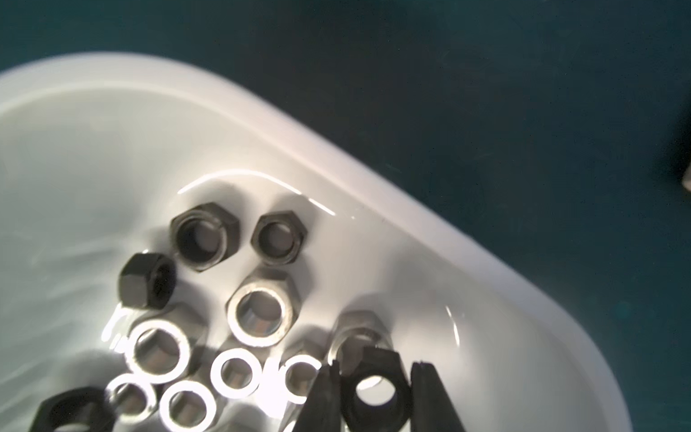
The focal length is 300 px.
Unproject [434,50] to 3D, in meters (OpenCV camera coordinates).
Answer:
(0.035, -0.060, 0.118)

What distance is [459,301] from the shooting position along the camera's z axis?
123 millimetres

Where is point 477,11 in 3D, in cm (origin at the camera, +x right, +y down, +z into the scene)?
(5.2, -7.4, 11.7)

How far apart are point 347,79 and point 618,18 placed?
112 millimetres

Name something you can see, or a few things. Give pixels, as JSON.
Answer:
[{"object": "black nut", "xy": [374, 397]}]

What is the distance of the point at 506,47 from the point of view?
0.118 meters

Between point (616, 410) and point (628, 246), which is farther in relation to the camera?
point (628, 246)

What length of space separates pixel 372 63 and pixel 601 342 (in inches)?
5.83

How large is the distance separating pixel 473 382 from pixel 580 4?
0.487 ft

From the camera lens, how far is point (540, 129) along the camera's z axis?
12.0 cm

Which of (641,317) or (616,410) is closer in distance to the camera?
(616,410)

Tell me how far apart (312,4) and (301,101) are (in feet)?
0.111

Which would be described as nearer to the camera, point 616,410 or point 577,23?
point 616,410

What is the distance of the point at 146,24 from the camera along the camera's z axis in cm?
11.7

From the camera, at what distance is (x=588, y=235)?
0.404 ft

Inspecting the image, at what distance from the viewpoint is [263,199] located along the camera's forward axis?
119 mm

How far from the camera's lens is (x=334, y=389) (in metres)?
0.080

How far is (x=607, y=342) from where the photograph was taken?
0.415 feet
